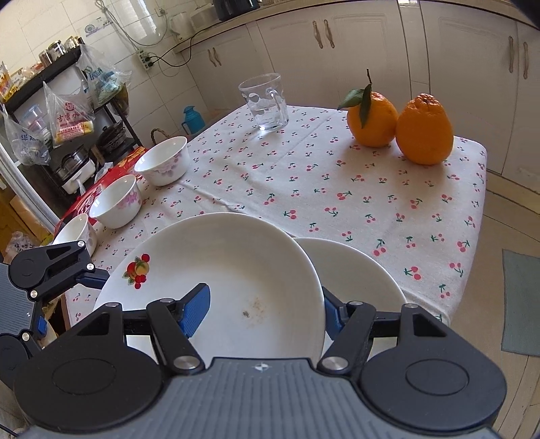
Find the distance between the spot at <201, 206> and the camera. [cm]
36 cm.
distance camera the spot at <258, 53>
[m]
1.15 m.
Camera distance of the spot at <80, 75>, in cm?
110 cm.
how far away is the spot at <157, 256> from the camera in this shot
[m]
0.18 m.
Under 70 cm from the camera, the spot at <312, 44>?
Nope.
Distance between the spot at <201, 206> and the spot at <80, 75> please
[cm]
168 cm.
